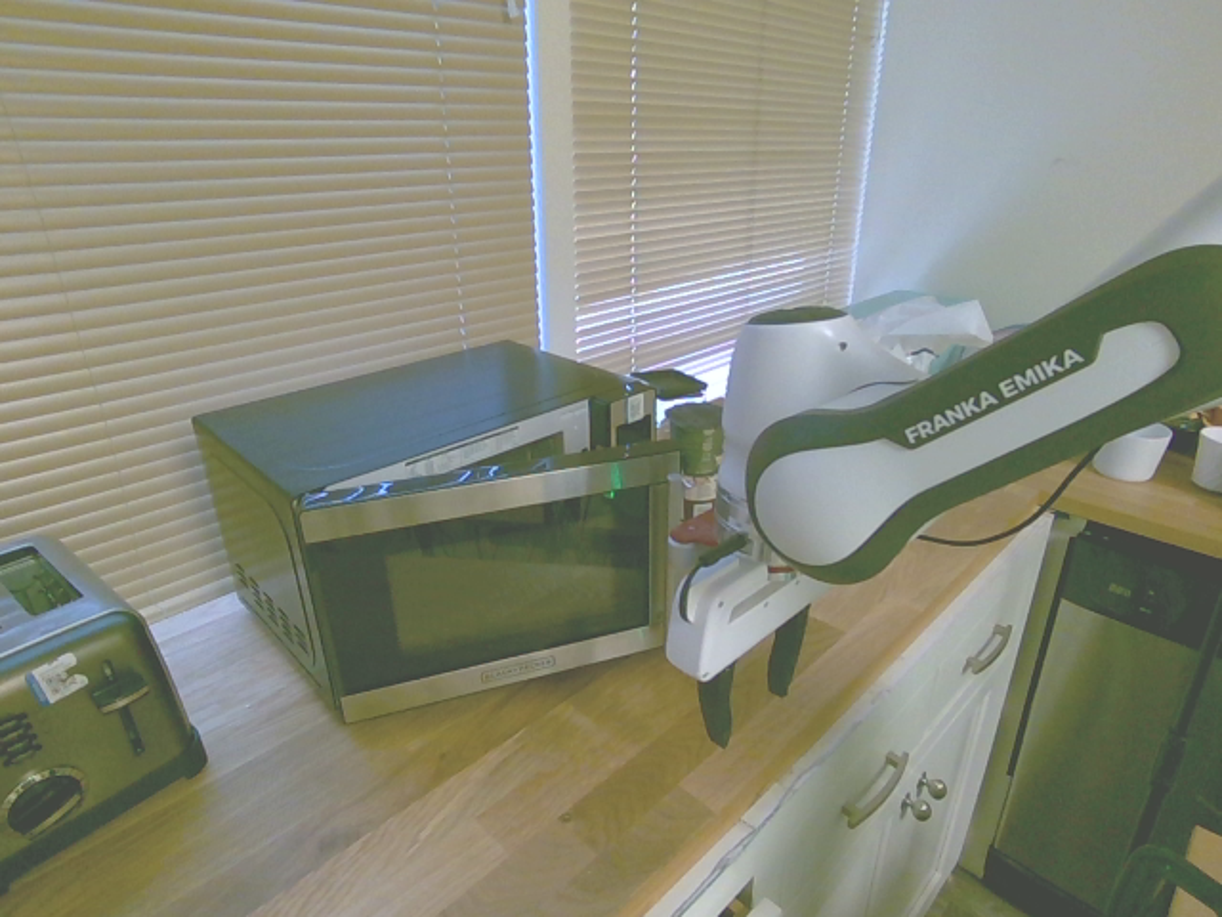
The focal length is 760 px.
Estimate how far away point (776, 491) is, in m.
0.419
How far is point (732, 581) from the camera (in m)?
0.536
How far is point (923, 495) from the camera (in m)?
0.377
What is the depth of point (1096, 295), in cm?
32.6
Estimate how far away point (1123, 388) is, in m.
0.322
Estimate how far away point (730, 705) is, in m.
0.601
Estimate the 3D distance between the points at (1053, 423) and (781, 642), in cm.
37.1
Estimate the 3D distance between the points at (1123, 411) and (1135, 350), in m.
0.026
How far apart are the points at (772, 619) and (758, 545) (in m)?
0.081
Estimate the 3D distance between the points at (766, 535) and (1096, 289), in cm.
19.9
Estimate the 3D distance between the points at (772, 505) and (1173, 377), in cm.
18.8
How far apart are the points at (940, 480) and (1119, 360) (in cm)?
9.0
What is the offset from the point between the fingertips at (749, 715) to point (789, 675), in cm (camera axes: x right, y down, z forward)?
3.7, -3.2, 0.9
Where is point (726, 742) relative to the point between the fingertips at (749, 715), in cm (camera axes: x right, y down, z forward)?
-2.6, 0.7, -4.2
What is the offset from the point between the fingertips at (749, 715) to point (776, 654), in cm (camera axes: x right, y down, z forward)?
2.6, -4.9, 1.4
